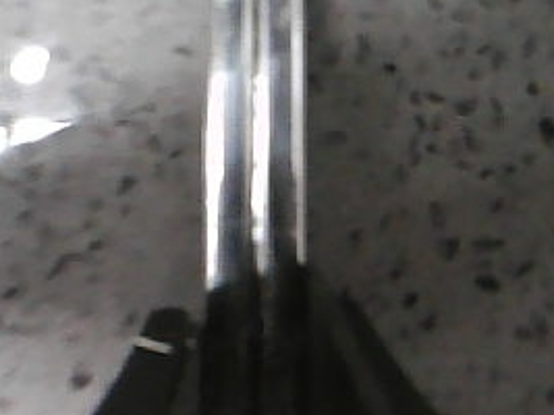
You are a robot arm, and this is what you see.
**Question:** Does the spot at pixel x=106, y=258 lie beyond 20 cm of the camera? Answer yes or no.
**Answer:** No.

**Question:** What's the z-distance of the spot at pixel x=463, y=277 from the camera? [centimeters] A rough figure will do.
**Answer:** Depth: 13 cm.

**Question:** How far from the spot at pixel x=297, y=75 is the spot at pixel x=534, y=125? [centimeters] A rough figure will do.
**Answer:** Close to 3 cm.

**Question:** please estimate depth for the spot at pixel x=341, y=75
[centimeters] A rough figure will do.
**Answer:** Roughly 12 cm from the viewpoint.

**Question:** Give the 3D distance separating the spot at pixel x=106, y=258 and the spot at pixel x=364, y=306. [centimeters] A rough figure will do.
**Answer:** The distance is about 3 cm.

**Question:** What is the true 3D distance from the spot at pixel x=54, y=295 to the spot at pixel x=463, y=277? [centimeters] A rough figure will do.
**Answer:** Looks like 5 cm.

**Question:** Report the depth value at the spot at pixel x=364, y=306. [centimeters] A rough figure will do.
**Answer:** 13 cm, roughly.

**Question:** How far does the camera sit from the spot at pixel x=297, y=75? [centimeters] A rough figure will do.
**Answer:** The depth is 12 cm.

